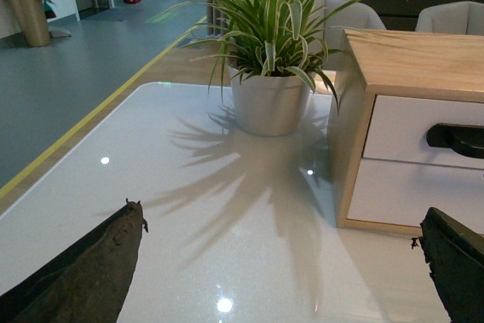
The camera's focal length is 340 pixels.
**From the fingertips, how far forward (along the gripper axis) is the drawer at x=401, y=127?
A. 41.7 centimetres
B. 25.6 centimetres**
B

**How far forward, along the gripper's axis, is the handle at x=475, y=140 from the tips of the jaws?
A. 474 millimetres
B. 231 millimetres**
B

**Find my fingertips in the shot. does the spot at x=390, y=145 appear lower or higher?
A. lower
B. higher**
B

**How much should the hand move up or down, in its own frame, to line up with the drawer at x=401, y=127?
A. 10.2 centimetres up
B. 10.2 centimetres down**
B

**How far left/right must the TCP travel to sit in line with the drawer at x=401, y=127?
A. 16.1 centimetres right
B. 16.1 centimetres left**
A

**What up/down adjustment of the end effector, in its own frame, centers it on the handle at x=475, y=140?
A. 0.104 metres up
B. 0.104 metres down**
B

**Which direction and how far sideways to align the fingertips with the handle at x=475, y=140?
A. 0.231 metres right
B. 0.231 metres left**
A

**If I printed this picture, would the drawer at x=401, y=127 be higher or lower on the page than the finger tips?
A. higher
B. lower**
A

